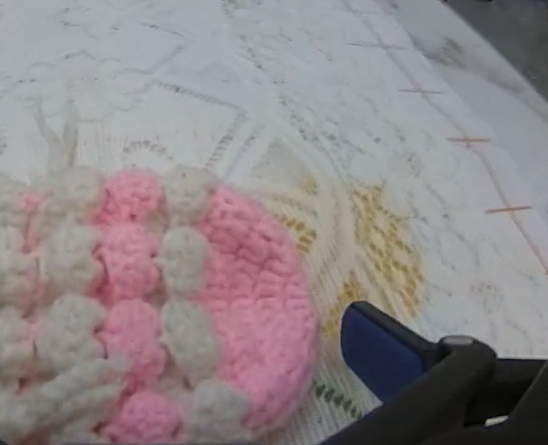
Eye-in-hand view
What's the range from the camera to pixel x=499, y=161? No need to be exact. 11 in
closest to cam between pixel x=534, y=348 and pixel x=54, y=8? pixel x=534, y=348
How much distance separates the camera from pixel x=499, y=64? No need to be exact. 15 in
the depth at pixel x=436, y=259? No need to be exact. 8 in
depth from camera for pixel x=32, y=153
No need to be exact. 8 in
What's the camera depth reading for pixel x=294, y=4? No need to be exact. 13 in
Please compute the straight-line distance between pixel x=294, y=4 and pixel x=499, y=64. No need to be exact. 6 in
